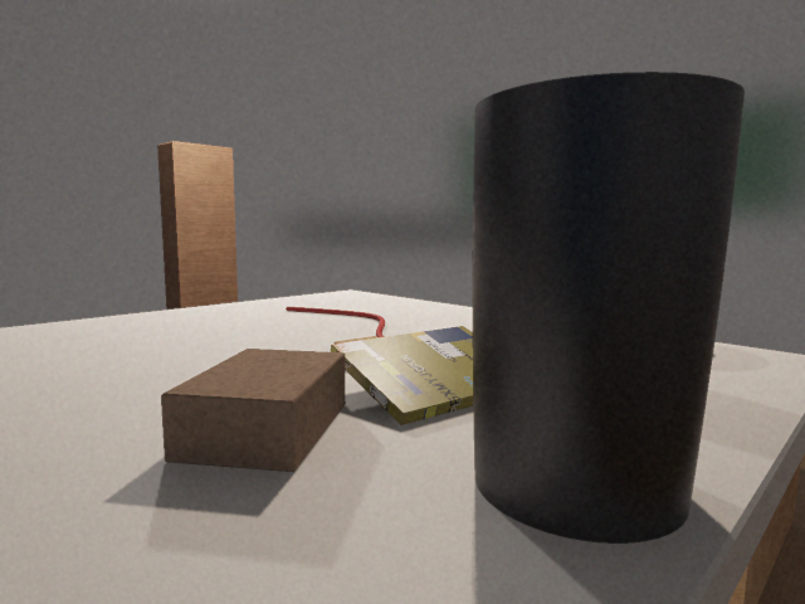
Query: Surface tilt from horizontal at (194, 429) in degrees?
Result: ~90 degrees
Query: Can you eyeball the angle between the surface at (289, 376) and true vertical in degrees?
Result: ~90 degrees
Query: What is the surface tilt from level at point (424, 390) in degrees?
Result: ~16 degrees
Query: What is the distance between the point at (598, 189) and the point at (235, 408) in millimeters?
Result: ~180 millimeters
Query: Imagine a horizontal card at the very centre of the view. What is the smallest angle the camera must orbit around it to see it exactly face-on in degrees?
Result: ~82 degrees
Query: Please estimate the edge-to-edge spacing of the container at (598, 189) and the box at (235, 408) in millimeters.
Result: ~81 millimeters
